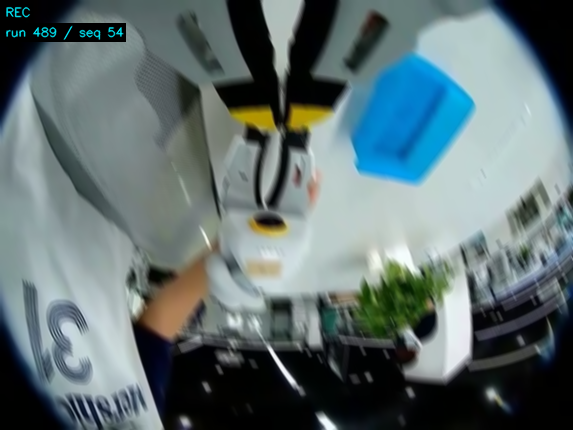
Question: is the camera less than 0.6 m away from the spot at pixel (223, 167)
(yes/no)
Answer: yes

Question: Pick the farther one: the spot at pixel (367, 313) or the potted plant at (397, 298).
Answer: spot at pixel (367, 313)

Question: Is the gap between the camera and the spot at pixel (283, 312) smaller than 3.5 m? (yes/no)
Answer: no

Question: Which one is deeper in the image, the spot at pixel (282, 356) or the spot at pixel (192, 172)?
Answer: spot at pixel (282, 356)

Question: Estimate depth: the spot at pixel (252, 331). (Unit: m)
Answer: 5.05

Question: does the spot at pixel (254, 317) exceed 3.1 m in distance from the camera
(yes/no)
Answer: yes

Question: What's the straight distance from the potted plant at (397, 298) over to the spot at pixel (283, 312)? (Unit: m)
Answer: 5.83

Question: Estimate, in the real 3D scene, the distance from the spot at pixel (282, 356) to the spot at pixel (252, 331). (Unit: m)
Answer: 1.22

